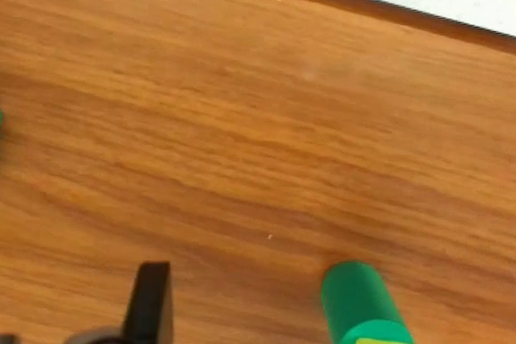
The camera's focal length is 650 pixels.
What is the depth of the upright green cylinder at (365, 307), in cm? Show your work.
Actual size: about 2.9 cm
Edge pixels: (328, 326), (390, 296)
Size in pixels = sqrt((390 - 328)^2 + (326 - 296)^2) = 69 px
Distance from the camera = focal length * actual size / size in pixels = 650 * 2.9 / 69 = 27.3 cm
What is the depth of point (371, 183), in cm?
29.6
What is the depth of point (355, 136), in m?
0.291
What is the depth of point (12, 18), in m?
0.279
